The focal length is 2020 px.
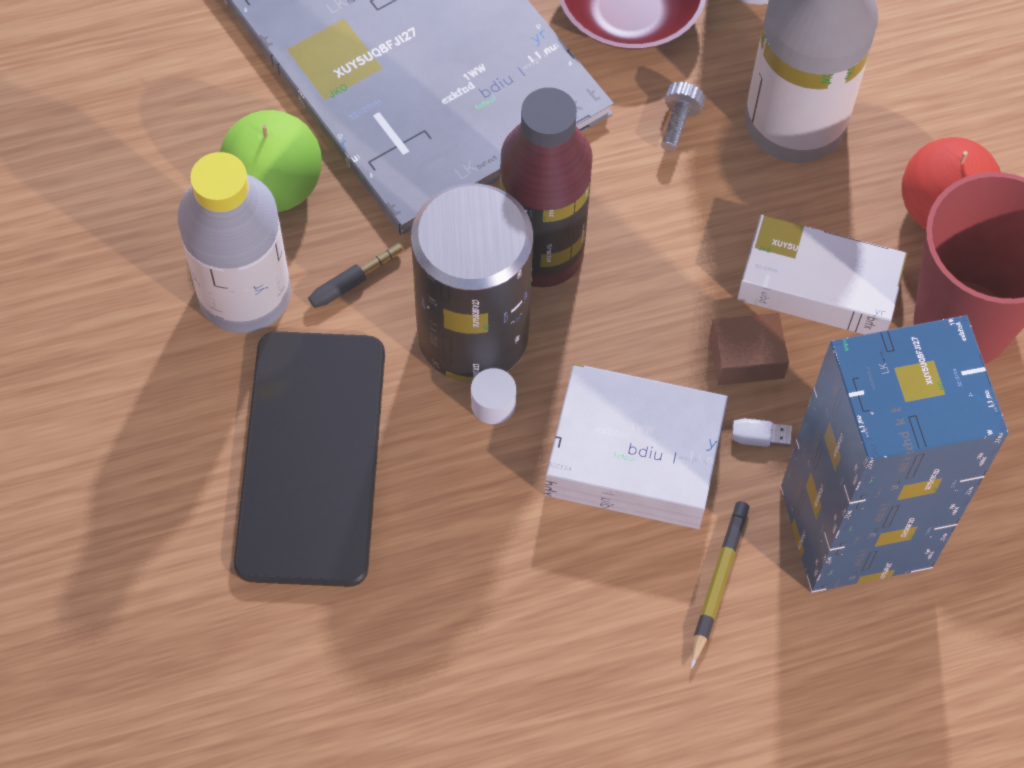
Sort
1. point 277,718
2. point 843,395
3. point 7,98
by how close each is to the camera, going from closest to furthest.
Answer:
1. point 843,395
2. point 277,718
3. point 7,98

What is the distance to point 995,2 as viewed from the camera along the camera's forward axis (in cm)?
130.9

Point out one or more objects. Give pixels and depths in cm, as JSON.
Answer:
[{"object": "phone", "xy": [311, 460], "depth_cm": 115.3}, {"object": "cap", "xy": [493, 396], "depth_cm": 115.8}]

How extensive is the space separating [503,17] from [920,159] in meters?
0.280

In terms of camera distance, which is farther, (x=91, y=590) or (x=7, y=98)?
(x=7, y=98)

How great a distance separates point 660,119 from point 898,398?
0.349m

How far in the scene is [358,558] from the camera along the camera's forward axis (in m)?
1.127

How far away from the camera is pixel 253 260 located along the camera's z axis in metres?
1.127

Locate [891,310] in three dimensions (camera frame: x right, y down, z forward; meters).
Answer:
(0.222, -0.043, 1.181)

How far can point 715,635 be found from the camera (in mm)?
1119

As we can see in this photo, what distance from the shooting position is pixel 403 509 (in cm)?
114.9

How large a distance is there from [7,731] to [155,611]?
10.1 cm

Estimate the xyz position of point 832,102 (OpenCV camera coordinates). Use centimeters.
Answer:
(19.0, -16.7, 119.7)

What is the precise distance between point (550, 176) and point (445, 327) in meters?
0.102

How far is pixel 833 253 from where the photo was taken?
119.7 centimetres

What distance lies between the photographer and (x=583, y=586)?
1.131 m

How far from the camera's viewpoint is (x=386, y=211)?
1227 mm

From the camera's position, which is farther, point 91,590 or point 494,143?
point 494,143
